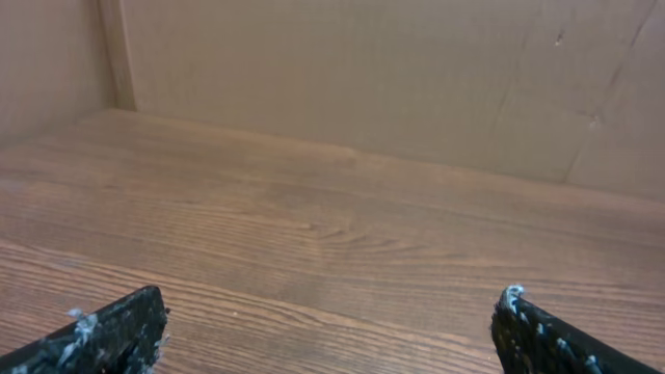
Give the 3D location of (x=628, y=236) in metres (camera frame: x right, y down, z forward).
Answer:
(0.408, 0.068, 0.463)

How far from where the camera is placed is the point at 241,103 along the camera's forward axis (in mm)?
635

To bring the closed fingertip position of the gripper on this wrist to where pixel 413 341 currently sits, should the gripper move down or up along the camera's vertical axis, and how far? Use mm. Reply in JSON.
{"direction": "down", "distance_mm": 97}

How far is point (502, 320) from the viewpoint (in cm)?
9.1

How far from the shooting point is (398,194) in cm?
49.7

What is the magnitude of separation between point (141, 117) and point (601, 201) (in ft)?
2.760

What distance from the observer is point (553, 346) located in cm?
7.1

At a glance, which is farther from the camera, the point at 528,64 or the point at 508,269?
the point at 528,64

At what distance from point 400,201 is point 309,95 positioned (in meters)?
0.261

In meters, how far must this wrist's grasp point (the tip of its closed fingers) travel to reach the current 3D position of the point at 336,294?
0.237

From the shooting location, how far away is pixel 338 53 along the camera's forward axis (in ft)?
1.845

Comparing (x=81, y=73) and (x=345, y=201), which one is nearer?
(x=345, y=201)

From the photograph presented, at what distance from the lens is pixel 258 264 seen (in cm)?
34.6

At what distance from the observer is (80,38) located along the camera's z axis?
0.605m

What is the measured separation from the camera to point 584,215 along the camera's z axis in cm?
50.3

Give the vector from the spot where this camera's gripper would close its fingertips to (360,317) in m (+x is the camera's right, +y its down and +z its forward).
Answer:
(0.025, 0.082, 0.206)

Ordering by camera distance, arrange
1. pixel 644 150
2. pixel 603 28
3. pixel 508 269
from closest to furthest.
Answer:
pixel 508 269
pixel 603 28
pixel 644 150

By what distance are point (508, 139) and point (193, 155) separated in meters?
0.528

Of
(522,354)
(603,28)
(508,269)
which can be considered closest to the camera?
(522,354)

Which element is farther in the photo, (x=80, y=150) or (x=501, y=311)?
(x=80, y=150)

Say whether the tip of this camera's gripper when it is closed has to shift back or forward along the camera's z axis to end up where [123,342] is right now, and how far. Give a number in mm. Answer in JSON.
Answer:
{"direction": "back", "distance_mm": 18}

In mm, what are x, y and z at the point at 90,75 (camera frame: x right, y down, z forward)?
(-464, -214, 640)

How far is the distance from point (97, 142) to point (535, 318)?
0.649 m

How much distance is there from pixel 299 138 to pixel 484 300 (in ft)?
1.415

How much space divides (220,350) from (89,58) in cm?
64.1

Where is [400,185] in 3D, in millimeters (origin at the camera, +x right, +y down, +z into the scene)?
(104, -3, 524)

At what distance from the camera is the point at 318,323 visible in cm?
29.1
